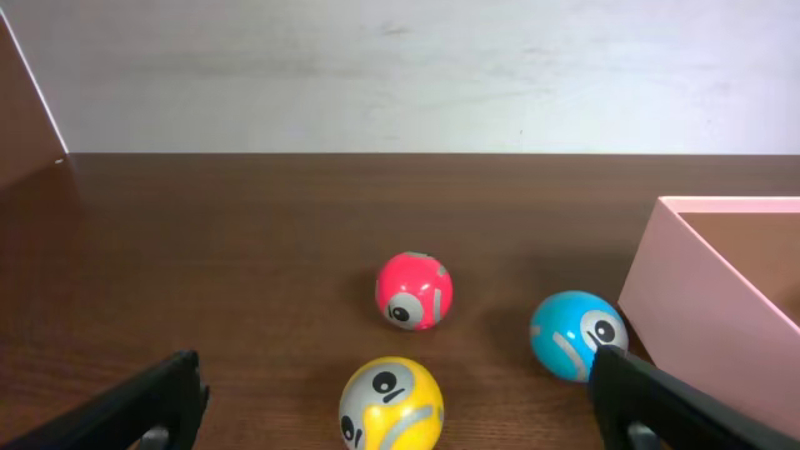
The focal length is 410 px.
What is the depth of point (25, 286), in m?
0.368
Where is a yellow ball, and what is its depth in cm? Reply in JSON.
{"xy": [393, 404], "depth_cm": 20.2}
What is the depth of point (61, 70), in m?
0.575
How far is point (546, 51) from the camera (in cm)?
53.6
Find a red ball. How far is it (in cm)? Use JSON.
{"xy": [415, 283], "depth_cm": 29.1}
